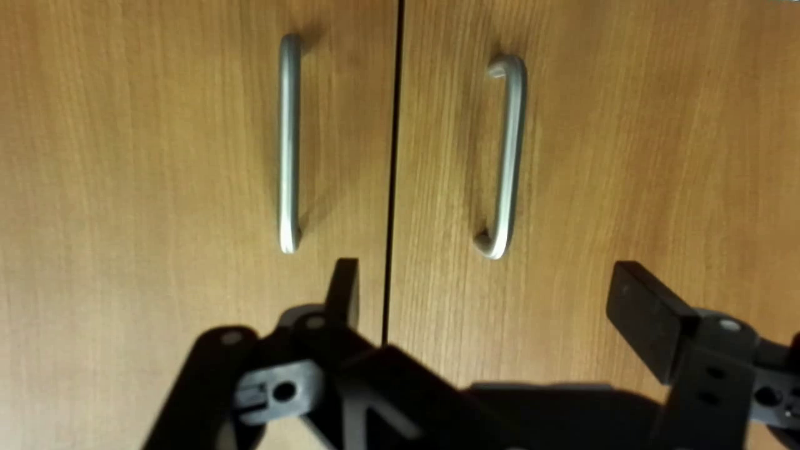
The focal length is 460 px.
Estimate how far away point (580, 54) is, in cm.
24.9
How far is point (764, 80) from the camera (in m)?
0.268
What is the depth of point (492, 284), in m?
0.264
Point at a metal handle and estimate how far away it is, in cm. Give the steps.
Position in the image: (290, 42)
Edge pixels: (289, 34), (289, 253)
Apparent size = 253 - 34 = 219 px
Actual size ≈ 9.9 cm
Depth = focal length * actual size / apparent size = 460 * 9.9 / 219 = 20.8 cm
